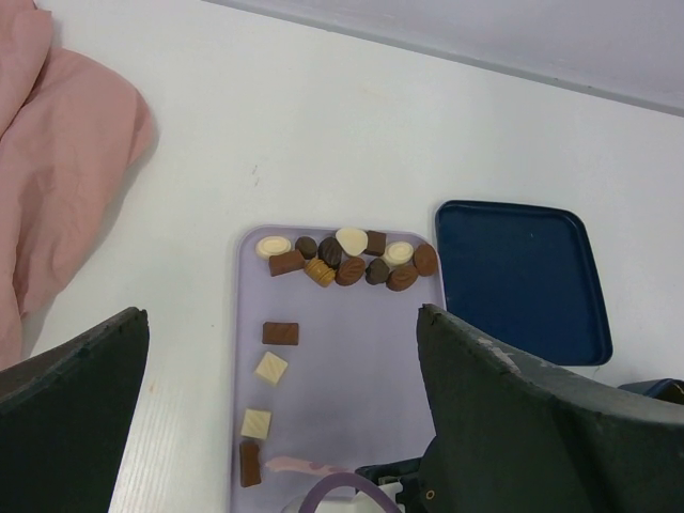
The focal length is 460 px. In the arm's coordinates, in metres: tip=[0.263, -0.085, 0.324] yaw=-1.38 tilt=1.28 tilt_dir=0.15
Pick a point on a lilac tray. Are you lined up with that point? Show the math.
Lilac tray: pixel (361, 373)
Where the gripper would land if lowered straight down: (239, 405)
Offset right in the picture ≈ 0.120 m
Offset up in the picture ≈ 0.031 m
Picture right, in the arm's axes = (cos(yaw), sin(yaw)) = (cos(-1.38), sin(-1.38)) = (0.190, -0.982)
Picture up, in the arm's axes = (-sin(yaw), cos(yaw)) = (0.982, 0.190)
Move = offset right · picture right + offset up · picture up = 0.120 · (0.190, -0.982) + 0.031 · (0.982, 0.190) = (0.053, -0.112) m
Goal = tip + move = (0.263, -0.085) + (0.053, -0.112) = (0.316, -0.197) m
Length of the move = √(0.053² + (-0.112)²) = 0.124 m
Lined up (within 0.02 m)? 0.124 ≥ 0.02, so no
